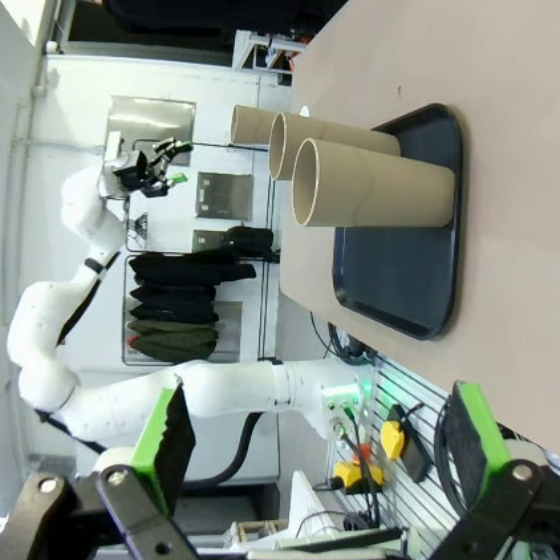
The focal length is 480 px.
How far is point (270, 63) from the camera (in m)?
3.565
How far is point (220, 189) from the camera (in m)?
4.197
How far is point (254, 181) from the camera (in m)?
4.264
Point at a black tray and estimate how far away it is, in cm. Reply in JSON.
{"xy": [393, 272], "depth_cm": 61.5}
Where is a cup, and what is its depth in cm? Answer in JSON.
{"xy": [347, 186], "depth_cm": 43.2}
